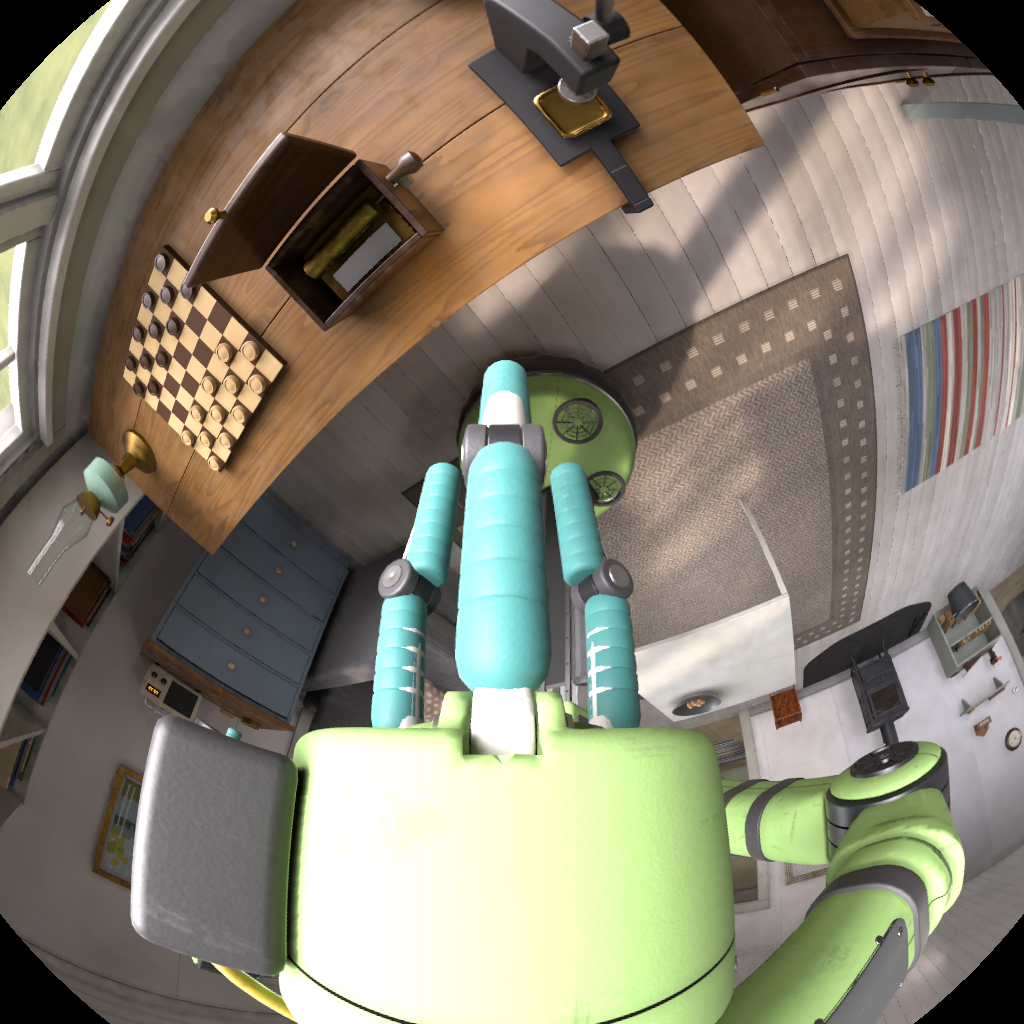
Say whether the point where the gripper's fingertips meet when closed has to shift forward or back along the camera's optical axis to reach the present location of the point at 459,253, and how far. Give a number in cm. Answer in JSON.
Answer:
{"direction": "forward", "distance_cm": 23.3}

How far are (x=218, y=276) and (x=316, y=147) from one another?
0.505 feet

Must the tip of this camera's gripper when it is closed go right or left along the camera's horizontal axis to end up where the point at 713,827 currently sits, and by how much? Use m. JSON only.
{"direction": "right", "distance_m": 0.030}

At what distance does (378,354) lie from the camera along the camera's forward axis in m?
0.453

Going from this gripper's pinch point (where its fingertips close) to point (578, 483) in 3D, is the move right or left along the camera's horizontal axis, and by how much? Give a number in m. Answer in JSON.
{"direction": "right", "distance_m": 0.026}

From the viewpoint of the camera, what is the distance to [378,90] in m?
0.224

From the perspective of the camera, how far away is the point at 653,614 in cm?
201.0

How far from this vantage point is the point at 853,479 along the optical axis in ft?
4.217

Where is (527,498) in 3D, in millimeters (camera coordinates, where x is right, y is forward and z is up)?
(3, 65, 2)

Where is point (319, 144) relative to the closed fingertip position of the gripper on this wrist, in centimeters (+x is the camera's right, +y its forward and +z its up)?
(-14.9, 5.2, 27.4)

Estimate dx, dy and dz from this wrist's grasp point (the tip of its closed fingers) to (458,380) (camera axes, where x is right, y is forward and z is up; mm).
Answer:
(-172, 1090, 413)

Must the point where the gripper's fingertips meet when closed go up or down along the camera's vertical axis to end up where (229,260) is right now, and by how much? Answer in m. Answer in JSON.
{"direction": "up", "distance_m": 0.217}

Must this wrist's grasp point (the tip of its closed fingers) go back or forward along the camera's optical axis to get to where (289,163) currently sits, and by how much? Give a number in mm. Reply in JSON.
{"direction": "forward", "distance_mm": 49}

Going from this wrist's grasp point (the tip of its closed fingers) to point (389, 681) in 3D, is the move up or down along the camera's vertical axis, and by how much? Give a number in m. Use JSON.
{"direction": "down", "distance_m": 0.058}

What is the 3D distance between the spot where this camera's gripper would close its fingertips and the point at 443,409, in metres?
1.236

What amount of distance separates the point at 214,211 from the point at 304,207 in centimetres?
11.8

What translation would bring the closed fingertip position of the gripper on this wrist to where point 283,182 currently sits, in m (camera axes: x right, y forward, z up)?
(-0.184, 0.068, 0.253)

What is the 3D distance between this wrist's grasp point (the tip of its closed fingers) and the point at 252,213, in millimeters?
325

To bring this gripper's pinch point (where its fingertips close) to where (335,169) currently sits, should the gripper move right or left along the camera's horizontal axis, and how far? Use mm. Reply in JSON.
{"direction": "left", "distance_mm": 158}
